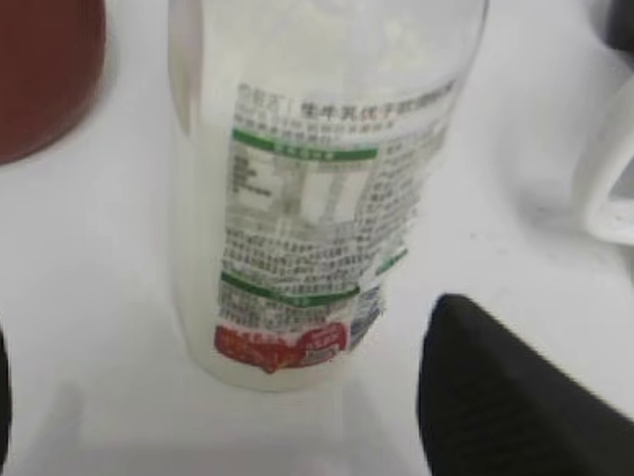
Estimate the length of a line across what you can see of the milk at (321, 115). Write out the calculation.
Physical size: about 4.8 cm
Endpoints: (178, 115), (450, 115)
Apparent size = 450 - 178 = 272 px
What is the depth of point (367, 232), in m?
0.146
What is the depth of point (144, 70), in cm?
26.5
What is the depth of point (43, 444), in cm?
17.6
